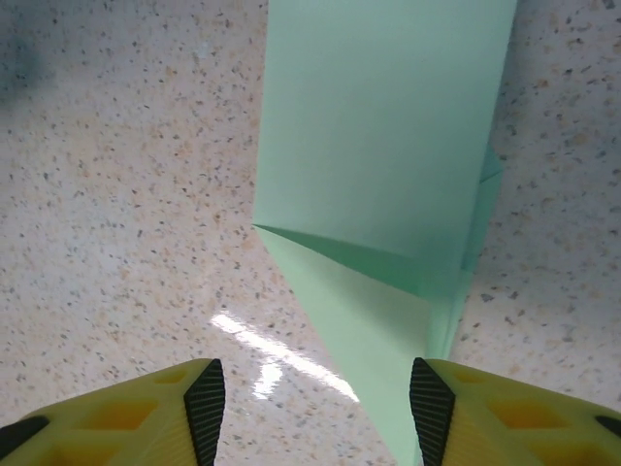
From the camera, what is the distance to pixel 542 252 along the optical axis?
0.143 m

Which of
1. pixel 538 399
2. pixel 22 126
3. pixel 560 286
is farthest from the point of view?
pixel 22 126

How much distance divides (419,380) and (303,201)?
0.097 meters

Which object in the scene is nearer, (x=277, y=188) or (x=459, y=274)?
(x=459, y=274)

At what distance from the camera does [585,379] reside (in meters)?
0.141

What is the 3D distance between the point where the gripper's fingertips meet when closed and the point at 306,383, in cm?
8.8

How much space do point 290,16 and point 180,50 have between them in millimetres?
58

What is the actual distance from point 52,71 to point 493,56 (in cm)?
22.7

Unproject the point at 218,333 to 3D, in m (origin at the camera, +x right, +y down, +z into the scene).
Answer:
(-0.046, 0.048, 0.187)

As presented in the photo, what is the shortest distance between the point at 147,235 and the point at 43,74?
115 mm

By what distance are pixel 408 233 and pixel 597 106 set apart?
8.1 cm

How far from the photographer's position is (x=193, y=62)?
0.184m

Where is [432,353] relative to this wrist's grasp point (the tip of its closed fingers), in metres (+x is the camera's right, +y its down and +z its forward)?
(0.046, 0.011, 0.055)

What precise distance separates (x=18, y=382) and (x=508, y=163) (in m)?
0.295

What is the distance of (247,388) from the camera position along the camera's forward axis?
184 millimetres

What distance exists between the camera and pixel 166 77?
0.189 m

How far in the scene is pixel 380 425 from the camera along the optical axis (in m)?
0.165

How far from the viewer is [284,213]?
6.73 inches

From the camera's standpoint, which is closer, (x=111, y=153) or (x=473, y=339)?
(x=473, y=339)

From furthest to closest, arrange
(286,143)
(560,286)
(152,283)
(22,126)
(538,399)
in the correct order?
(22,126)
(152,283)
(286,143)
(560,286)
(538,399)

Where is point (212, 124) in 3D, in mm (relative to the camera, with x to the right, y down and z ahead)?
(-48, -54, 183)

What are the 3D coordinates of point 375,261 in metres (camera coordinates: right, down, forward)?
(0.025, 0.010, 0.153)

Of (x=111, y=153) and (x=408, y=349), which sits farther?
(x=111, y=153)

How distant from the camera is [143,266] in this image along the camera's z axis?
0.653 feet

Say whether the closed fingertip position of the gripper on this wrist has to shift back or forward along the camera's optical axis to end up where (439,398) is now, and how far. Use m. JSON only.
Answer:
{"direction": "back", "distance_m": 0.018}

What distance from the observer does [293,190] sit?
0.168 metres

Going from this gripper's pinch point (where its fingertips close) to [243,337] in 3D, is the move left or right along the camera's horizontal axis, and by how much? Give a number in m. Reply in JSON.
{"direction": "left", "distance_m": 0.035}
